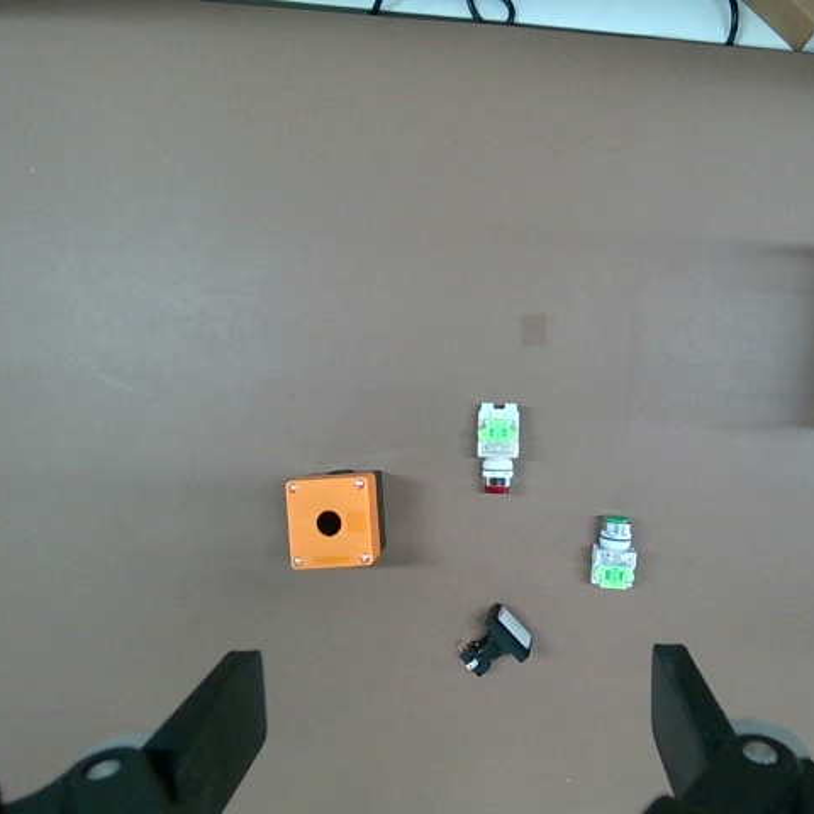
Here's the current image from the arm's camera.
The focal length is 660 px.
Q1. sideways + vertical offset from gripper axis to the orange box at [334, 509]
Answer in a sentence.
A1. The gripper should go 13.5 cm to the left and 5.4 cm down.

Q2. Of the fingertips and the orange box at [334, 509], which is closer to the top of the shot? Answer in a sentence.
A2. The orange box at [334, 509] is closer to the top edge than the fingertips.

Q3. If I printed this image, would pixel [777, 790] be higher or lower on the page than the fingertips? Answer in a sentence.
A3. In the image, pixel [777, 790] appears lower than the fingertips.

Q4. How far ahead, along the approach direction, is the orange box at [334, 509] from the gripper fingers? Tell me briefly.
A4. About 39.4 cm along the axis.

